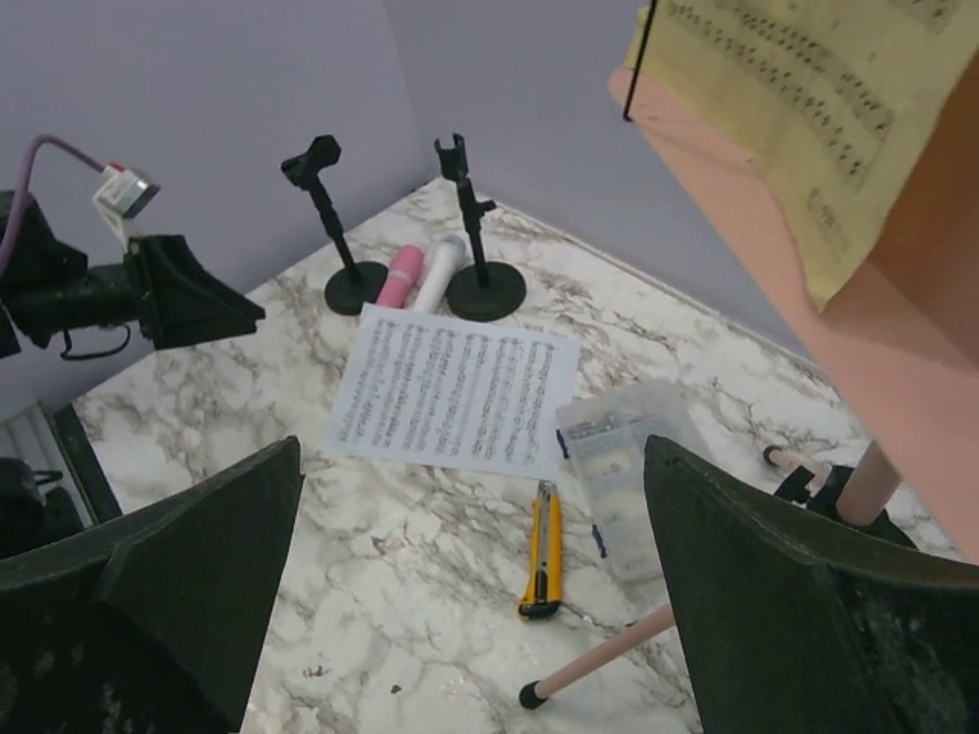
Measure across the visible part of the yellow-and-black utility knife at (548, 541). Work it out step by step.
Physical size ≈ 13.3 cm
Opposite edges: (537, 618), (556, 490)
Apparent size = sqrt((556 - 537)^2 + (618 - 490)^2) = 129 px
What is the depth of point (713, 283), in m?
0.77
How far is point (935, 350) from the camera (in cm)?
15.9
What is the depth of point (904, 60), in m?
0.15
